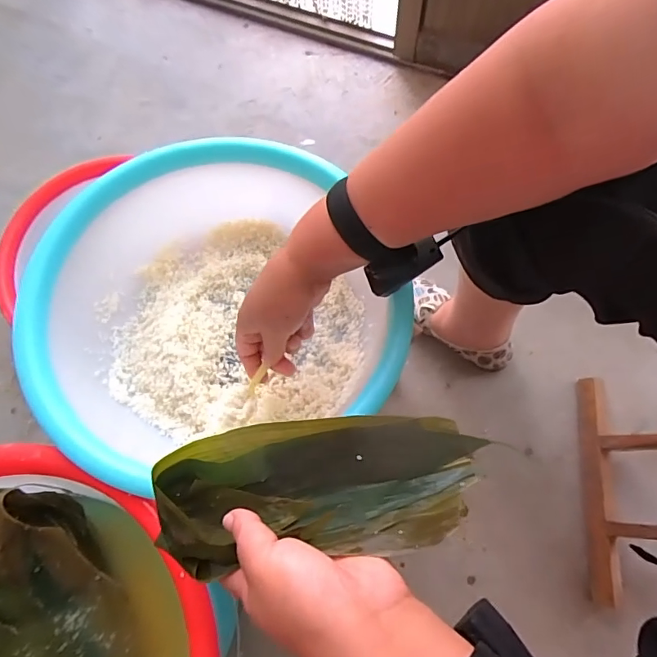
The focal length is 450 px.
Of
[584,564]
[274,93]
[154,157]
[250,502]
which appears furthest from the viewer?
[274,93]

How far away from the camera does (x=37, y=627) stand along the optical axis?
16.22 inches

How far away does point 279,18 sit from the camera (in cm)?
96.4

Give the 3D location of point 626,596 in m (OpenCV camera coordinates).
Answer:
(0.426, 0.383, 0.650)

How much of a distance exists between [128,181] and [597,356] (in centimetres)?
73.9

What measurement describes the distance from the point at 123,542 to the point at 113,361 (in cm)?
18.4

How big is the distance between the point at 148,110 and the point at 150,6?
27.3 cm

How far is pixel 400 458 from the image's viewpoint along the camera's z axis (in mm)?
295

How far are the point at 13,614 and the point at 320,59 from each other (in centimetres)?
102.1

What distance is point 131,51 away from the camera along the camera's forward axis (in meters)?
0.987

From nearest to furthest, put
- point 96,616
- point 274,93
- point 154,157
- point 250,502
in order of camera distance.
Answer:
point 250,502 < point 96,616 < point 154,157 < point 274,93

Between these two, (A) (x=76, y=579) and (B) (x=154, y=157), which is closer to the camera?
(A) (x=76, y=579)

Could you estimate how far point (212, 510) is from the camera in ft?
1.086

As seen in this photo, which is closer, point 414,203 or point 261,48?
point 414,203

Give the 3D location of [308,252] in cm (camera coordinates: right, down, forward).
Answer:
(-1.6, -6.1, 36.7)

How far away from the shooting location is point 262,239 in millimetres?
567

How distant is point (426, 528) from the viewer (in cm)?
26.2

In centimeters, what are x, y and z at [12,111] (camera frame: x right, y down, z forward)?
(-66.0, -45.3, 95.0)

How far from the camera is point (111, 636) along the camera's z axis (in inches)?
16.19

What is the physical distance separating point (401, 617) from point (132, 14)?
1.237m

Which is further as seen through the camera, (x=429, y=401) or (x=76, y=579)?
(x=429, y=401)

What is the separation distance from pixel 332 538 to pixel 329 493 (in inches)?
1.13

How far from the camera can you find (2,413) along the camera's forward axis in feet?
2.419
